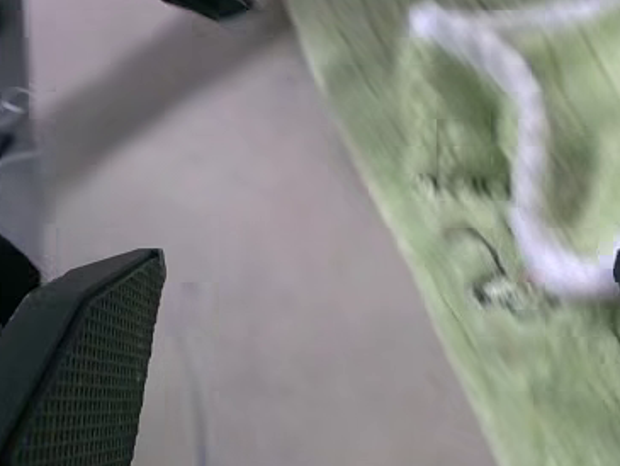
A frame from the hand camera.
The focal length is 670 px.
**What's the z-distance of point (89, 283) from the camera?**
approximately 8.2 centimeters

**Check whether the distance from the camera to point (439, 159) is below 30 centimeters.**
yes

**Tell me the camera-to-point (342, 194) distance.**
approximately 22.0 centimeters

